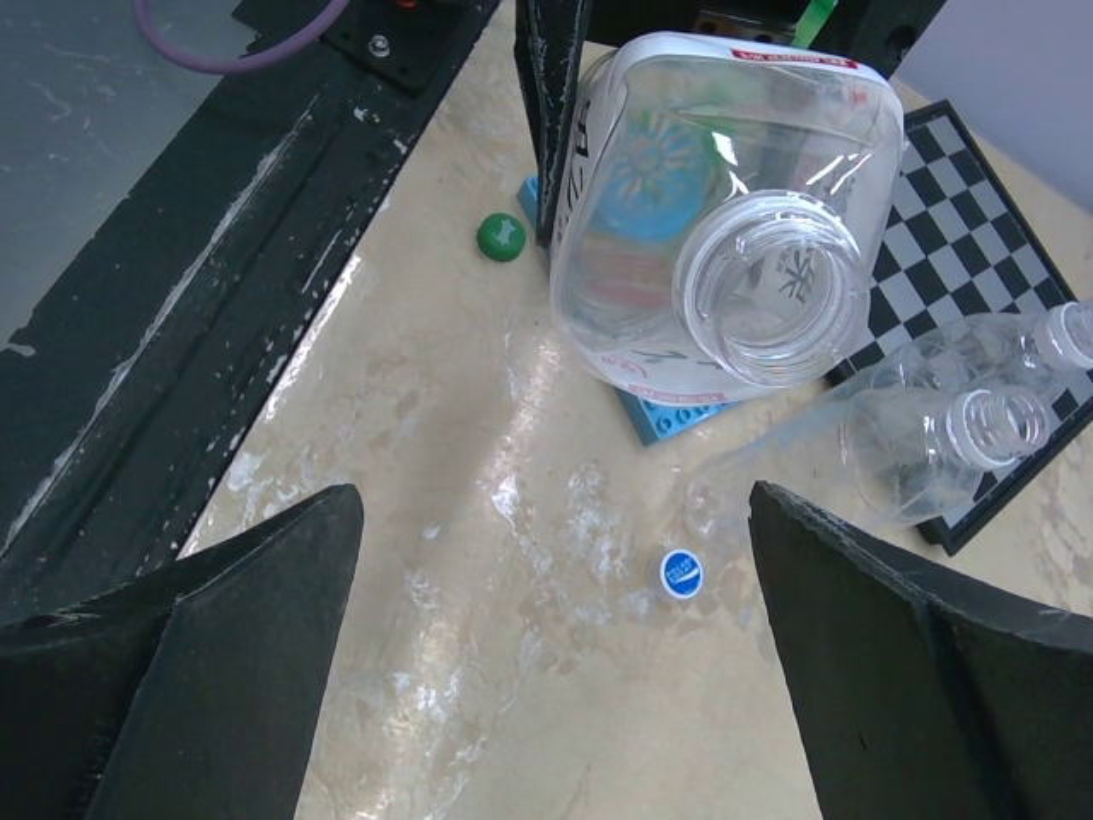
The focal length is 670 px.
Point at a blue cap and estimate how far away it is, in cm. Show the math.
Location: (682, 573)
Opposite edges: (681, 549), (681, 598)
Size in pixels = 598 − 549 = 49 px
Physical size ≈ 2.9 cm
Distance from the camera = focal length × physical size / size in pixels = 670 × 2.9 / 49 = 39.7 cm
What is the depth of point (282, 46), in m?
0.356
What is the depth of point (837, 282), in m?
0.112
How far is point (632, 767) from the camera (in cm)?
36.8
